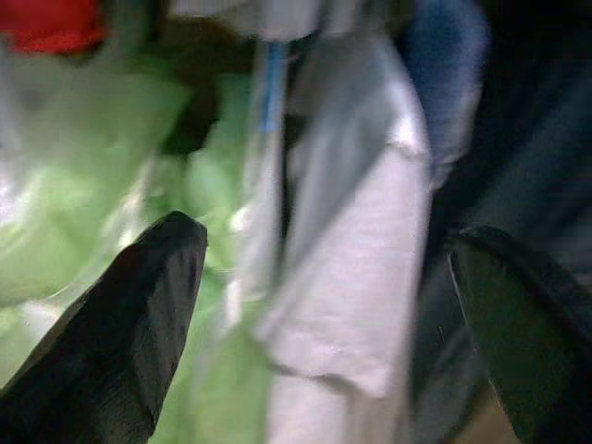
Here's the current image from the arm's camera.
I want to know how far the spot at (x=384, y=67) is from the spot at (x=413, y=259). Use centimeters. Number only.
12.3
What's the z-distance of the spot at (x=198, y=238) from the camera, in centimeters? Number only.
9.7
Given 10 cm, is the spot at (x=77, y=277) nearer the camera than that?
no
